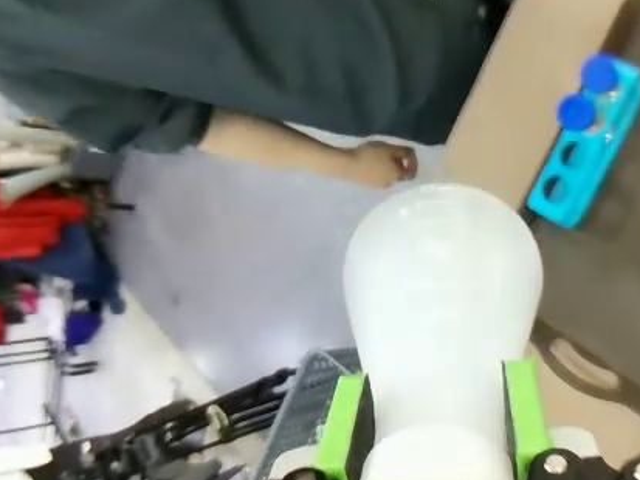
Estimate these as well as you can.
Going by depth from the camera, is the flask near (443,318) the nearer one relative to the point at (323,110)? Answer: Yes.
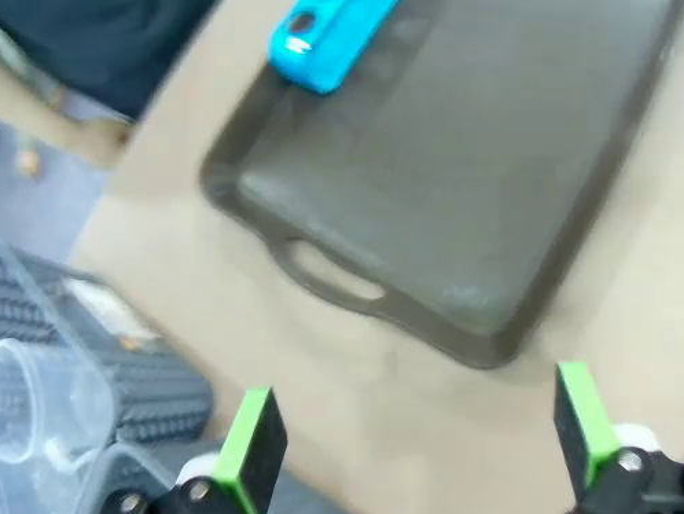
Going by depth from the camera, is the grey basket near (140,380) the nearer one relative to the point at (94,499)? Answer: No.
